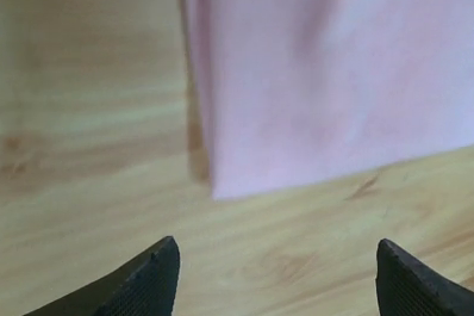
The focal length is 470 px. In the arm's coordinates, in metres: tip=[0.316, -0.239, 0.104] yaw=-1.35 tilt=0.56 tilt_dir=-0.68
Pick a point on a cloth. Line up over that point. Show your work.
Cloth: pixel (360, 29)
Where the gripper would land: (190, 141)
Gap right in the picture ≈ 0.091 m
Gap up in the picture ≈ 0.045 m
Picture right, in the arm's axes = (cos(yaw), sin(yaw)) = (cos(-1.35), sin(-1.35)) = (0.219, -0.976)
Picture up, in the arm's axes = (-sin(yaw), cos(yaw)) = (0.976, 0.219)
Move = gap right * picture right + gap up * picture up = 0.091 * (0.219, -0.976) + 0.045 * (0.976, 0.219) = (0.064, -0.079) m
Goal = tip + move = (0.316, -0.239) + (0.064, -0.079) = (0.380, -0.318) m
Length of the move = sqrt(0.064^2 + (-0.079)^2) = 0.102 m
Lined up before moving (within 0.02 m)? 0.102 >= 0.02, so no
